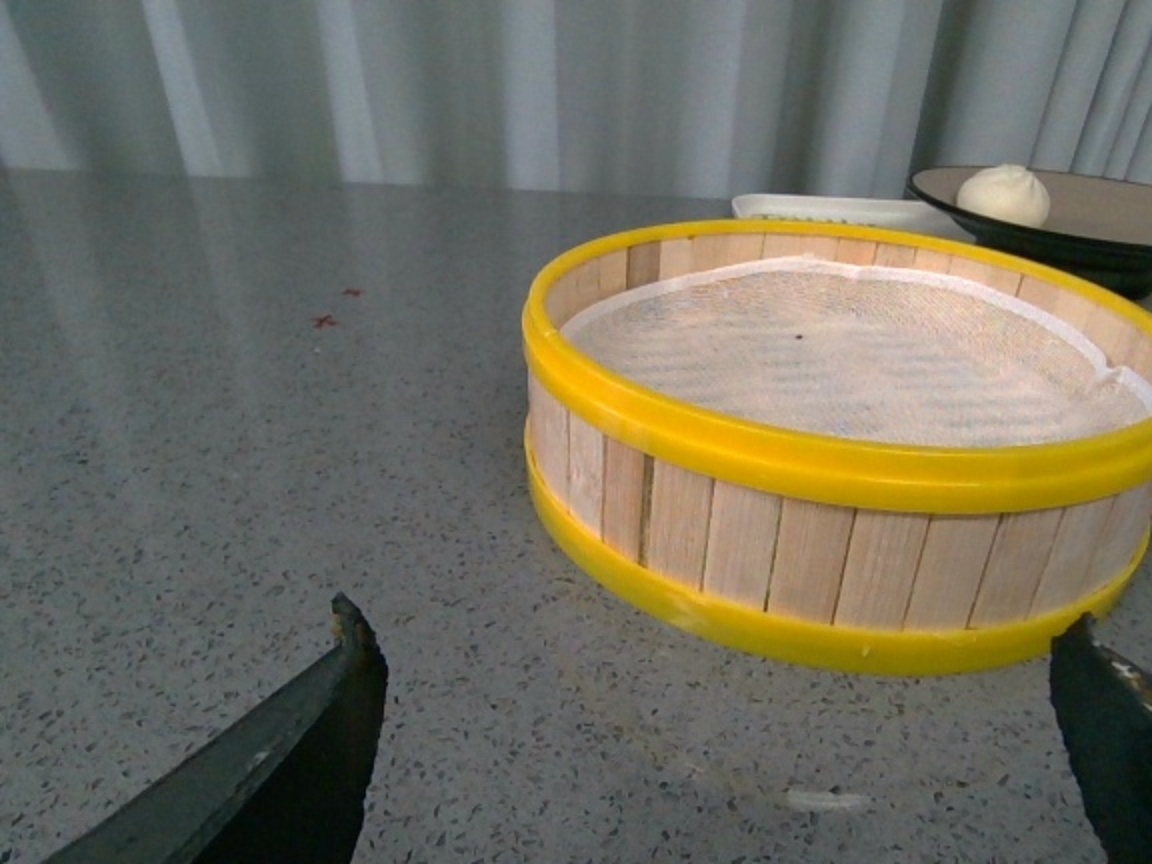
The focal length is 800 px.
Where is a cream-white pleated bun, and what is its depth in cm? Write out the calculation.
Location: (1007, 191)
Opposite edges: (966, 181), (1048, 202)
Size in the image = sqrt((1048 - 966)^2 + (202 - 181)^2) = 85 px
Real size ≈ 5.1 cm
Depth = focal length * real size / size in the image = 800 * 5.1 / 85 = 48.0 cm
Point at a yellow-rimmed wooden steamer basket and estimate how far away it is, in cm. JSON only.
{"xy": [789, 545], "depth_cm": 19.5}
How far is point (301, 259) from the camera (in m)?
0.51
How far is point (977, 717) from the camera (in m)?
0.20
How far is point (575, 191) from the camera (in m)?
0.72
